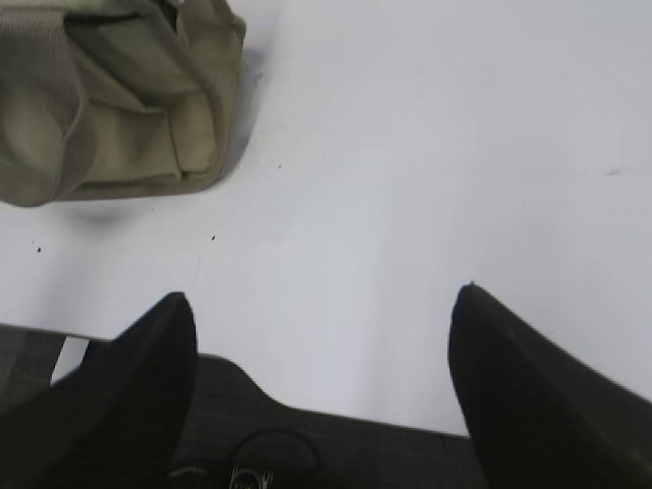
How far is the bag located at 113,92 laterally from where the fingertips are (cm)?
Left 13.3 cm
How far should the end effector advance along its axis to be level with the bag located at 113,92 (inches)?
Approximately 9.4 in
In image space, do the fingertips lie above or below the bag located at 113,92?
Below
